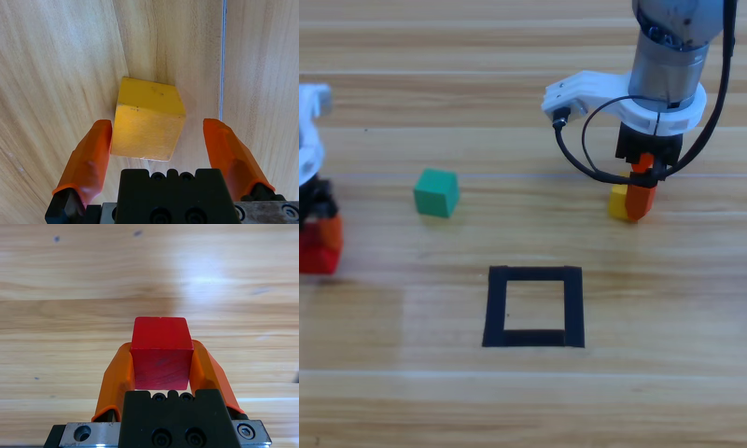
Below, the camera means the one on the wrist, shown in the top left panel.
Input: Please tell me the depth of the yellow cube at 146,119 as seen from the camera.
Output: 112 millimeters
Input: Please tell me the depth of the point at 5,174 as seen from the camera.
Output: 182 millimeters
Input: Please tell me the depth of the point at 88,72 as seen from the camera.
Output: 137 millimeters
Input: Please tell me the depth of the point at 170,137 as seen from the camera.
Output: 119 millimeters
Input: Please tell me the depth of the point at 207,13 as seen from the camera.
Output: 122 millimeters
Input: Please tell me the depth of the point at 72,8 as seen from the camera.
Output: 116 millimeters
